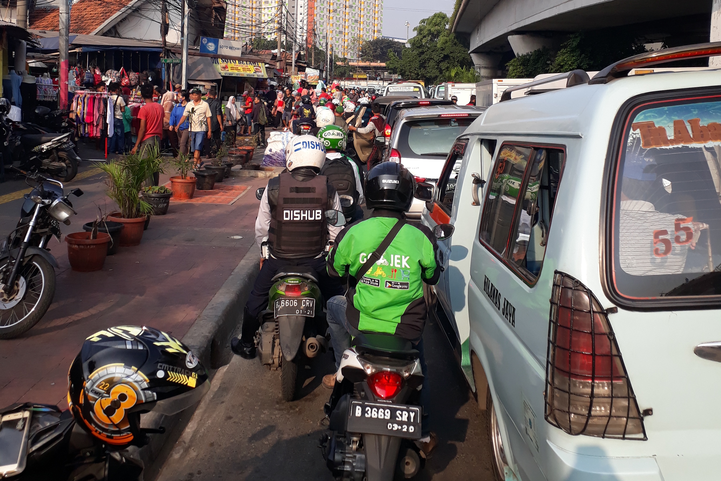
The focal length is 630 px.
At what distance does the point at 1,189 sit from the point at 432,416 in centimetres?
991

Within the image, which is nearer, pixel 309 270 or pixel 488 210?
pixel 488 210

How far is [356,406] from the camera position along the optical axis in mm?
2803

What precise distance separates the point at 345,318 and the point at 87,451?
1.75 m

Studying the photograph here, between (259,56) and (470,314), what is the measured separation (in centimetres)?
3741

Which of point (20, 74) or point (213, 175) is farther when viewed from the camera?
point (20, 74)

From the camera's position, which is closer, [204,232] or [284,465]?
[284,465]

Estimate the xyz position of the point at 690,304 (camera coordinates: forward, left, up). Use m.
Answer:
(2.10, -1.10, -0.21)

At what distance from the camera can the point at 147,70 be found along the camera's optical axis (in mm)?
26625

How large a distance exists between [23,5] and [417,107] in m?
15.0

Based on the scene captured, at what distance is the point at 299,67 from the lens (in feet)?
206

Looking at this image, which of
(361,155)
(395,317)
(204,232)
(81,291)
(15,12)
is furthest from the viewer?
(15,12)

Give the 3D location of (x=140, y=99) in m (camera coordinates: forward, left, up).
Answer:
(17.84, 6.24, 3.99)

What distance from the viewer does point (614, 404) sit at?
2088mm

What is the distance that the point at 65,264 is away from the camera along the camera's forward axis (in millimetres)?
6871

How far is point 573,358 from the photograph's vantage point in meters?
2.11

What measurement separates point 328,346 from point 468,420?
43.4 inches

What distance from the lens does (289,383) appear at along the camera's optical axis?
14.2ft

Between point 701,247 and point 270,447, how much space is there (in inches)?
106

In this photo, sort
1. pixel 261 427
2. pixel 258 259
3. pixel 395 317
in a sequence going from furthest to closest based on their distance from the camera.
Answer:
pixel 258 259
pixel 261 427
pixel 395 317

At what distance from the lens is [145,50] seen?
24531mm

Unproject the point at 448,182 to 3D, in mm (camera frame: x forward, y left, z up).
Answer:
(6012, -835, 555)

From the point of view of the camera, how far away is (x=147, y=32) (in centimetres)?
3128
